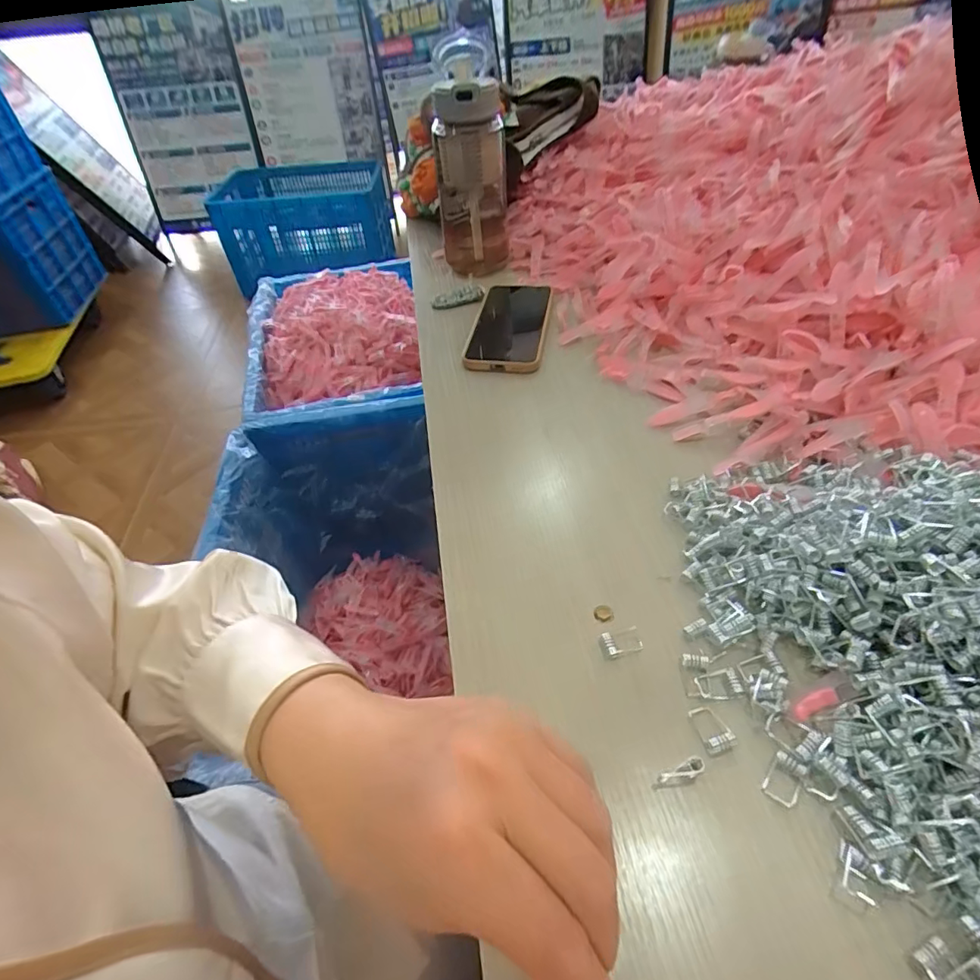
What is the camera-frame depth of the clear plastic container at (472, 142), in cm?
60.8
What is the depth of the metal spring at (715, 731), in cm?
26.6
